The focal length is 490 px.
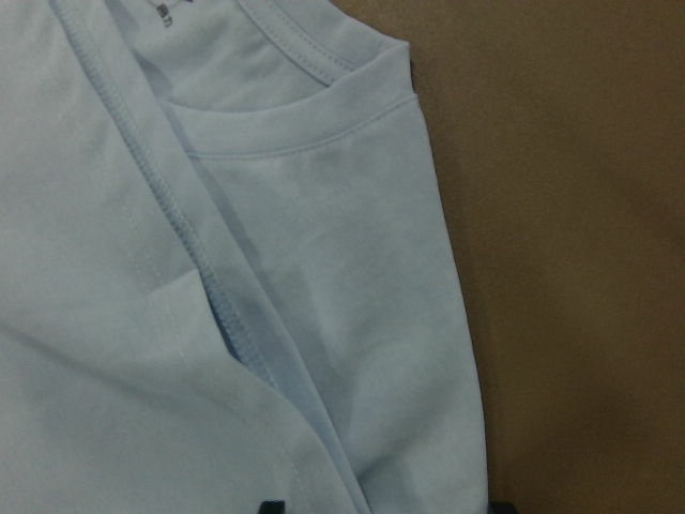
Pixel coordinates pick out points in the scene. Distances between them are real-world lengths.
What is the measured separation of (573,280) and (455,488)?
7.4 cm

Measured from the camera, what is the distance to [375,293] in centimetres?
16.4

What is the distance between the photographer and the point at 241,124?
0.596ft

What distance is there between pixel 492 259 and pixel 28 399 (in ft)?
0.576

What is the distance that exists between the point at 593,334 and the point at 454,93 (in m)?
0.090

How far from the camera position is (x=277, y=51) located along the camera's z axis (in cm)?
18.3

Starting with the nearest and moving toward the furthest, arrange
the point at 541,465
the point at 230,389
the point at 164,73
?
the point at 541,465 < the point at 230,389 < the point at 164,73

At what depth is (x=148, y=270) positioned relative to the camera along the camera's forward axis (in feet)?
0.590

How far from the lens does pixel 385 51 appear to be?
173 mm

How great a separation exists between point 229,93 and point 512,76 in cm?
10.0

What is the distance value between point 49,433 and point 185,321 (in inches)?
2.63

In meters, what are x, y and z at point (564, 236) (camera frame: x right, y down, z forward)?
(0.069, -0.006, 0.156)

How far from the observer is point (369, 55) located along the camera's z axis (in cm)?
17.5

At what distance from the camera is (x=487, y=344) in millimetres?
156

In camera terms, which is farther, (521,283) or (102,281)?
(102,281)

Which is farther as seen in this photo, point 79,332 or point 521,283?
point 79,332

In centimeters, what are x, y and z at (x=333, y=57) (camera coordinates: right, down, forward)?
(-0.4, -7.1, 17.8)

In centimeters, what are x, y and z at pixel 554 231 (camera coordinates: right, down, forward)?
(6.7, -0.7, 15.6)

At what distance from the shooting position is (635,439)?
14.5cm

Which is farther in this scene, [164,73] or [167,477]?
[164,73]

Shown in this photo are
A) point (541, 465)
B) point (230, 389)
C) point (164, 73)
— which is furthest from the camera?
point (164, 73)

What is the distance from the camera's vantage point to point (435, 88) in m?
0.170

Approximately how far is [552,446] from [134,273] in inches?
5.98
